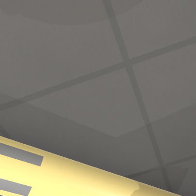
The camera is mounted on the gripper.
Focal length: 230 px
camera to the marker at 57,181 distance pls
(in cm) Estimated at 7.4 centimetres.
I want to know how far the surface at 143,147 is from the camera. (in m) Around 0.087 metres.
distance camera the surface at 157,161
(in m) Approximately 0.091 metres.
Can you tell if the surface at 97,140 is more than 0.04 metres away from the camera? Yep.
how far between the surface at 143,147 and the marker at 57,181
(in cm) That's roughly 3.4 centimetres.
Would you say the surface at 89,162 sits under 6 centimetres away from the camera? Nope.
